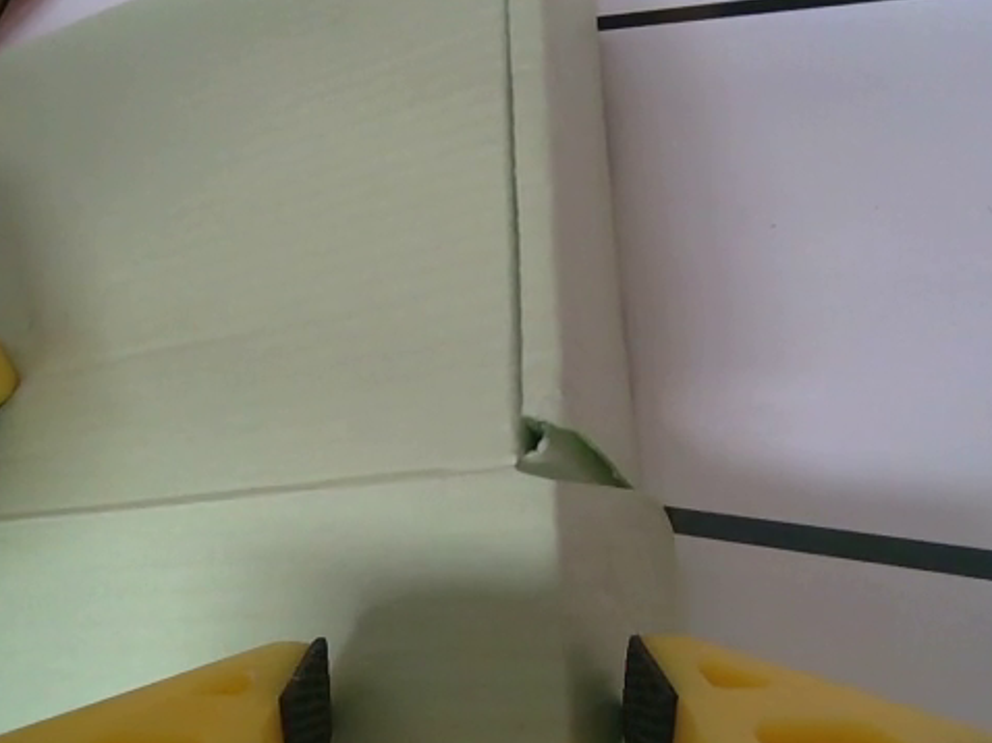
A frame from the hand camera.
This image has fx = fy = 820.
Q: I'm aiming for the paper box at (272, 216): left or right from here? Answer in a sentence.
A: For alignment with the paper box at (272, 216), the direction of travel is left.
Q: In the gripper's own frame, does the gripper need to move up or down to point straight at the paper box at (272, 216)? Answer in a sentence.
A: In gripper coordinates, the vertical direction toward the paper box at (272, 216) is up.
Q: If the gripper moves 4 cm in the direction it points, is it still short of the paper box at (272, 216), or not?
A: yep
